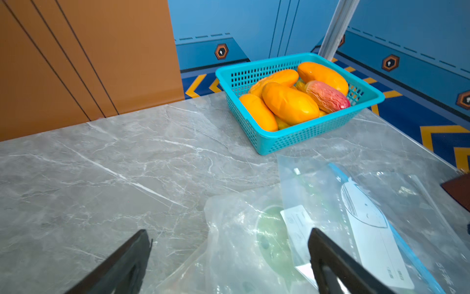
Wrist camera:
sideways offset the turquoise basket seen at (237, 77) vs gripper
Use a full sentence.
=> The left/right displacement of the turquoise basket relative to the tool tip is 2.2 centimetres right.
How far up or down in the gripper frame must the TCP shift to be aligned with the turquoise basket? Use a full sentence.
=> From the hand camera's perspective, the turquoise basket is offset from the gripper centerline by 3.6 centimetres up.
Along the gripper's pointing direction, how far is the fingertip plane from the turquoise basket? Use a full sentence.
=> In the pointing direction, the distance still to close between the jaws and the turquoise basket is 43.6 centimetres.
